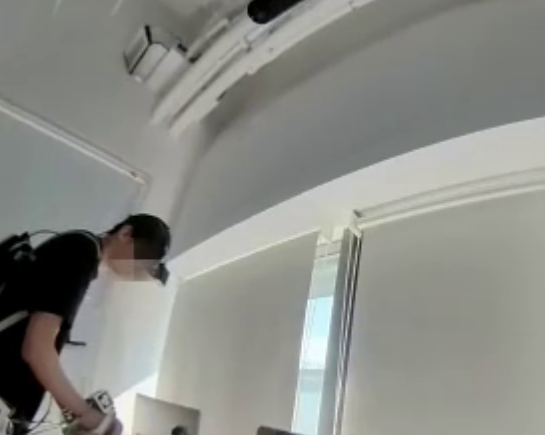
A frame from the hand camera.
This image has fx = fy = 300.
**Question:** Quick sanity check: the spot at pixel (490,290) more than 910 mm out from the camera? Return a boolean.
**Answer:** false

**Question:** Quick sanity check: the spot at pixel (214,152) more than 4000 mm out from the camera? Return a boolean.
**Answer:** false

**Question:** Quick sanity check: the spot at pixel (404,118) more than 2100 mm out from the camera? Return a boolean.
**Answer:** false

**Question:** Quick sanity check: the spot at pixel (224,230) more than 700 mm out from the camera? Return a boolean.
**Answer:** true

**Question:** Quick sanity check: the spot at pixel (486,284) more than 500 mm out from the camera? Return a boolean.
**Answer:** true

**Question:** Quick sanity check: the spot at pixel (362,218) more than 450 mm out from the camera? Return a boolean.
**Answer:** true

